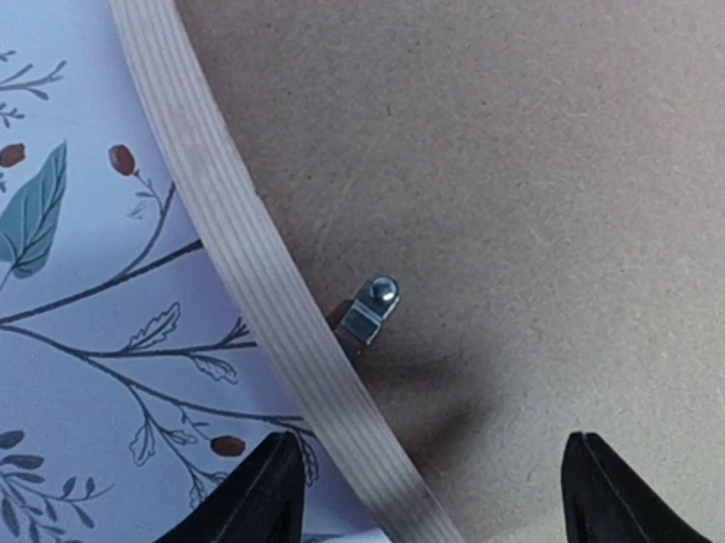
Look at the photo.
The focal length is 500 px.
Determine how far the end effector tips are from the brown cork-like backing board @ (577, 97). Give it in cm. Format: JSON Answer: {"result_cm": 10.0}
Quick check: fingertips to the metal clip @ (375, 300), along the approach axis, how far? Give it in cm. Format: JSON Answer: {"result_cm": 2.5}
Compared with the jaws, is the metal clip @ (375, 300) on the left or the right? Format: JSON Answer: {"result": "left"}
